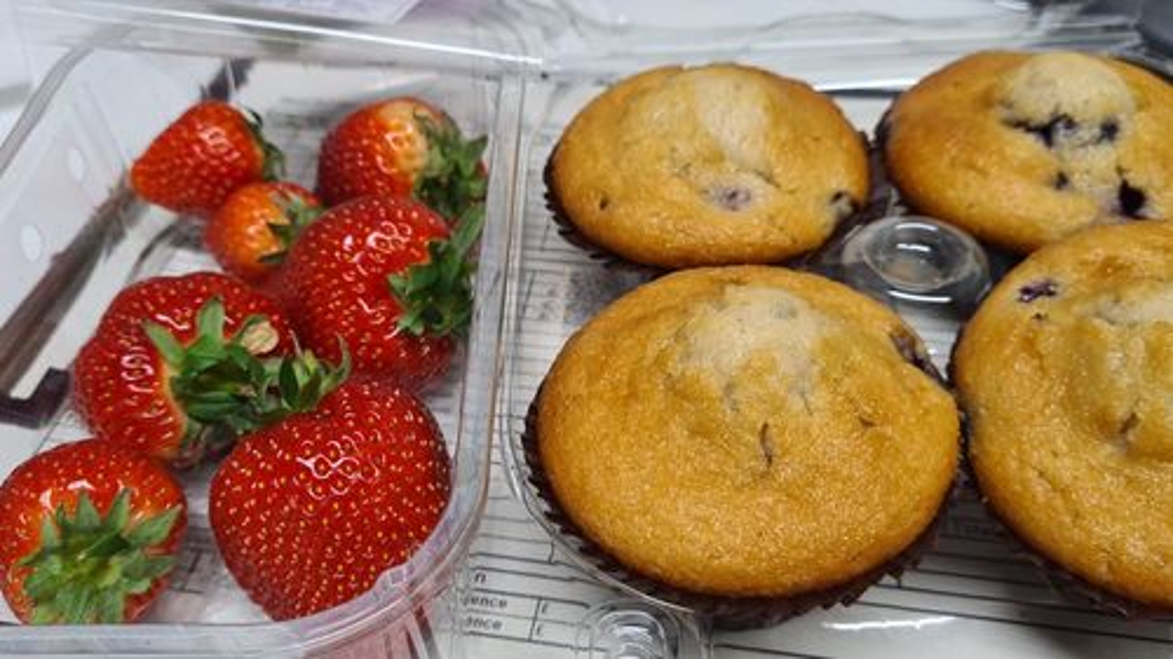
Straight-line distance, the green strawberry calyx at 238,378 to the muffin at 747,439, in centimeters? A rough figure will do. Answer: 10 cm.
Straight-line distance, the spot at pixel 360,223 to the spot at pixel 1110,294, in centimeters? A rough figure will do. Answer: 15 cm.
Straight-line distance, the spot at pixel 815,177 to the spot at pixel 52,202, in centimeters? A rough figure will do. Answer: 18 cm.
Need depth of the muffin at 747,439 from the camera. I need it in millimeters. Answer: 302 mm.
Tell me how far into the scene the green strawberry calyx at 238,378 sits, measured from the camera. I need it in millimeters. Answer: 307 mm.
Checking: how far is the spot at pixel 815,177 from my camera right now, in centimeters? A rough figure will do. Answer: 37 cm.
